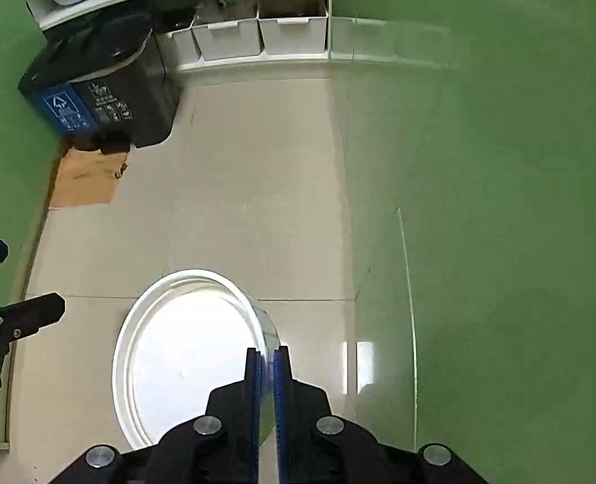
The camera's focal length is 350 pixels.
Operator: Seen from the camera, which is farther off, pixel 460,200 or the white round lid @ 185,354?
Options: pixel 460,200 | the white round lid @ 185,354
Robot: pixel 460,200
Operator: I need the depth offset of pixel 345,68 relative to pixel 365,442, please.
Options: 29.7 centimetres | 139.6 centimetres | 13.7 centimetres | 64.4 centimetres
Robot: 64.4 centimetres
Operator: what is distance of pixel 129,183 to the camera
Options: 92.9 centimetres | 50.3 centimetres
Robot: 92.9 centimetres
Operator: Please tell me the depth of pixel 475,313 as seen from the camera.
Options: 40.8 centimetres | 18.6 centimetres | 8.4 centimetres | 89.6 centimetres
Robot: 18.6 centimetres
